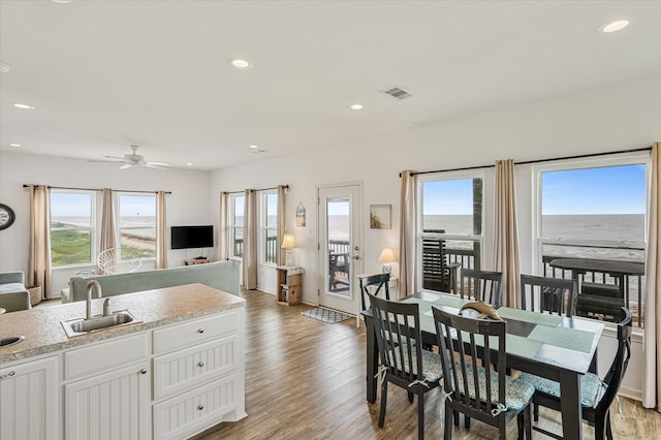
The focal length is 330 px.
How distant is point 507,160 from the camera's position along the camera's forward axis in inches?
140

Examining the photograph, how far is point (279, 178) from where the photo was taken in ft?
21.8

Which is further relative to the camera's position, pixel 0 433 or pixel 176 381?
pixel 176 381

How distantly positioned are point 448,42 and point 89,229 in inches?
308

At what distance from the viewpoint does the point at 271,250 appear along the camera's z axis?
724 centimetres

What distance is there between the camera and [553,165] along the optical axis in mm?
3389

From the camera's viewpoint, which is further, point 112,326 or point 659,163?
point 659,163

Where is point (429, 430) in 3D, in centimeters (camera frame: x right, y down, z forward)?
(75, 159, 246)

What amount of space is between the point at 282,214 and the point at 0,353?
4961 millimetres

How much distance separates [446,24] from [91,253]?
26.2 ft

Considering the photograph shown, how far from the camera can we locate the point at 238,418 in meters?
2.60

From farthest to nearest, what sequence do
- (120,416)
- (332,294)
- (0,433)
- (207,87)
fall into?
(332,294)
(207,87)
(120,416)
(0,433)

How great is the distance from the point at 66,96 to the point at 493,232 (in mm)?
4806

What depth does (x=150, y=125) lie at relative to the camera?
435 centimetres

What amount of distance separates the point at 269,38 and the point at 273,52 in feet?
0.60

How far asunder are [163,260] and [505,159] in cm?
749

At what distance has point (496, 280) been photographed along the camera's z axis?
3.23 m

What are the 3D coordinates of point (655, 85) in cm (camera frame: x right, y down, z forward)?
(283, -117, 284)

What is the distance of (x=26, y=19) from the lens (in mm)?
2010

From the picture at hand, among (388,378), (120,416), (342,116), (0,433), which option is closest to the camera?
(0,433)

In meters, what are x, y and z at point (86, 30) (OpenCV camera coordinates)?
(-1.61, -1.25, 2.14)

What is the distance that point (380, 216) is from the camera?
4883mm

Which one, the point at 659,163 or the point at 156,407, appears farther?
the point at 659,163
